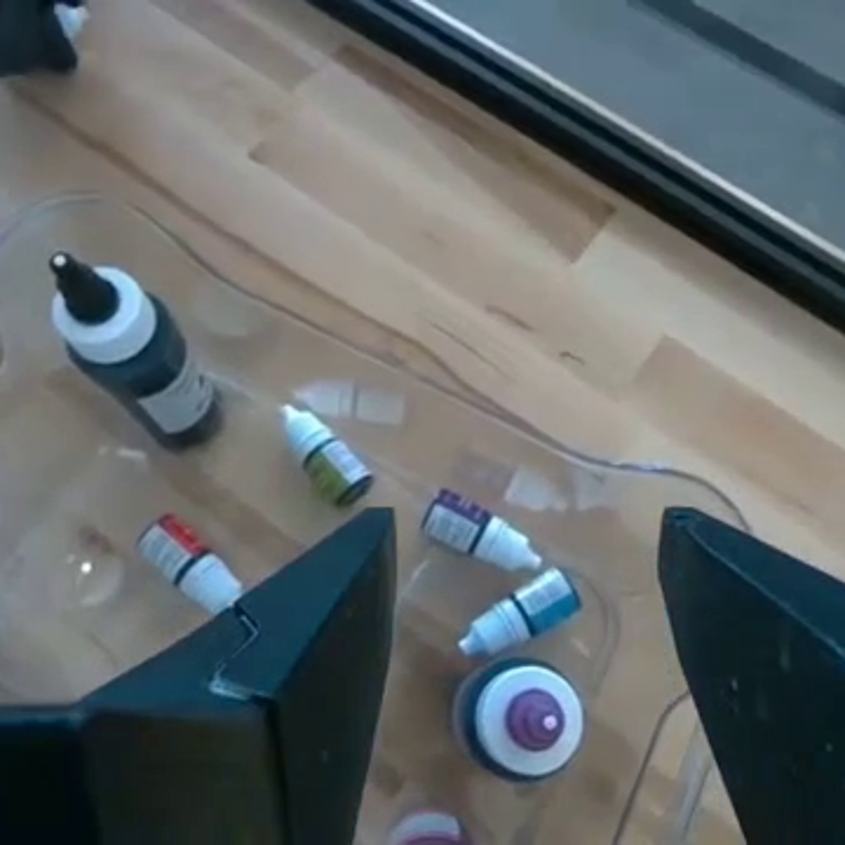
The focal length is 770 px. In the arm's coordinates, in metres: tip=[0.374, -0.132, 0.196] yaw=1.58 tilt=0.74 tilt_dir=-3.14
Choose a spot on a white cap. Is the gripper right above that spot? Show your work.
White cap: at (505, 550)
Where the gripper would land: (504, 650)
Error right in the image ≈ 0.003 m
Error up in the image ≈ 0.043 m
Image right, in the arm's axes = (cos(yaw), sin(yaw)) = (cos(1.58), sin(1.58)) = (-0.009, 1.000)
Image up, in the arm's axes = (-sin(yaw), cos(yaw)) = (-1.000, -0.009)
Move = error right * image right + error up * image up = 0.003 * (-0.009, 1.000) + 0.043 * (-1.000, -0.009) = (-0.043, 0.003) m
New position = tip + move = (0.374, -0.132) + (-0.043, 0.003) = (0.331, -0.129) m
Length of the move = sqrt((-0.043)^2 + 0.003^2) = 0.043 m
Lined up (within 0.02 m)? 0.043 >= 0.02, so no
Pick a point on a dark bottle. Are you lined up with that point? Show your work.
Dark bottle: at (113, 325)
Where the gripper would land: (504, 650)
Error right in the image ≈ -0.121 m
Error up in the image ≈ 0.092 m
Image right, in the arm's axes = (cos(yaw), sin(yaw)) = (cos(1.58), sin(1.58)) = (-0.009, 1.000)
Image up, in the arm's axes = (-sin(yaw), cos(yaw)) = (-1.000, -0.009)
Move = error right * image right + error up * image up = -0.121 * (-0.009, 1.000) + 0.092 * (-1.000, -0.009) = (-0.091, -0.122) m
New position = tip + move = (0.374, -0.132) + (-0.091, -0.122) = (0.283, -0.254) m
Length of the move = sqrt((-0.091)^2 + (-0.122)^2) = 0.152 m
Lined up (within 0.02 m)? 0.152 >= 0.02, so no
